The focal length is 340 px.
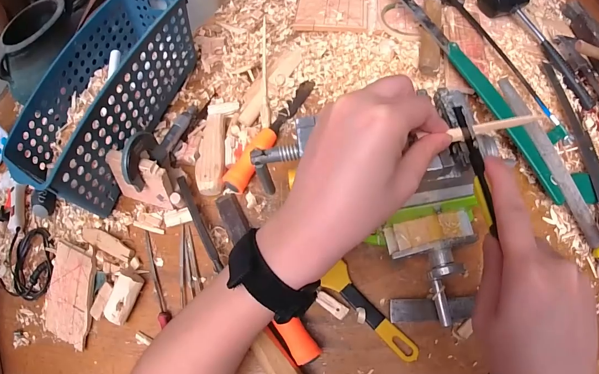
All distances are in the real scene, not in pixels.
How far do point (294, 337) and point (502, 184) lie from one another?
0.22 meters

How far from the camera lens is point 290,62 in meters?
0.42

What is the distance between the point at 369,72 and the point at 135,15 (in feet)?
1.17

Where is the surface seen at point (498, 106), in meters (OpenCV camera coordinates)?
(0.237, -0.099, 0.353)

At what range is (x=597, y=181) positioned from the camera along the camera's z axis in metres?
0.31

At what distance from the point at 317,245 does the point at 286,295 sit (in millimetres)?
38

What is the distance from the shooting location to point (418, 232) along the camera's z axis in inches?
11.60

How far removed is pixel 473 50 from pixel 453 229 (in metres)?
0.28

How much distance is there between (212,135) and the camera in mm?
387

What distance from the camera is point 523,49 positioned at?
415 millimetres

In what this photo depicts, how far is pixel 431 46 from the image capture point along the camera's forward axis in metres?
0.39

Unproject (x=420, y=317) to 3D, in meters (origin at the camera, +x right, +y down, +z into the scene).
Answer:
(0.112, 0.131, 0.302)

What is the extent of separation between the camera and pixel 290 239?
194 millimetres

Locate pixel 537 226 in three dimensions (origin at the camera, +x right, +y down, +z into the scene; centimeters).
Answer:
(28.0, 5.2, 33.3)

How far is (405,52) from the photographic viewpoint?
16.23 inches

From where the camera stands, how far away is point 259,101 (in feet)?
1.32
